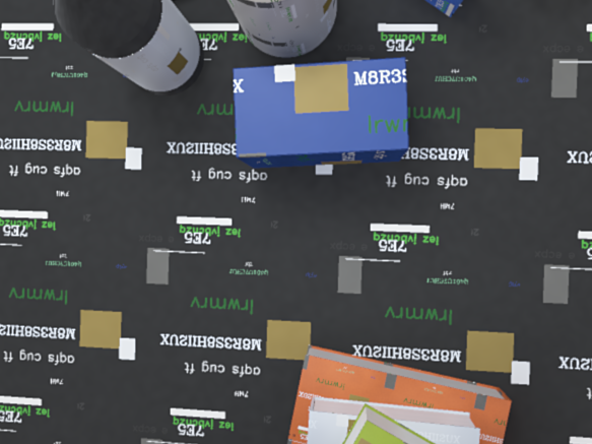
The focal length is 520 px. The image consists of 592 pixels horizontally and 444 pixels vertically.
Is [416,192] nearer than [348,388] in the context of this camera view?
No

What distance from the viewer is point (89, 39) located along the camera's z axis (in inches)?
13.47

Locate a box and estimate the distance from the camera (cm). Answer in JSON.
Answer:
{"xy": [321, 113], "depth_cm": 38.4}

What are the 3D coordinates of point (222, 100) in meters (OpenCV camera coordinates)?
(-0.066, -0.110, 0.467)

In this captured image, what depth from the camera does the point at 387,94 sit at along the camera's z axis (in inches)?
14.93

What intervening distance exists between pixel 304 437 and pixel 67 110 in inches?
14.18

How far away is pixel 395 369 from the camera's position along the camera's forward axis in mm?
442

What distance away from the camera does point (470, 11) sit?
44.5 cm

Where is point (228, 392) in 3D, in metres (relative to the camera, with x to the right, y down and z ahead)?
(-0.060, 0.154, 0.465)

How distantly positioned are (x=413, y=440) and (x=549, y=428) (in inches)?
5.89

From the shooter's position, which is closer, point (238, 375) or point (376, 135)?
point (376, 135)

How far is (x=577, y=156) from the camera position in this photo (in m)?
0.436

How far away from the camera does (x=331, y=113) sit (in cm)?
38.3

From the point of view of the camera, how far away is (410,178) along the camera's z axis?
1.475 ft

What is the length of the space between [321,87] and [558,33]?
22.0 cm

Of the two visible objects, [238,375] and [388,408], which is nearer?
[388,408]

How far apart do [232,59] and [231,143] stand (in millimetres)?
76

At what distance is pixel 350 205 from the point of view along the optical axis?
45.5 centimetres
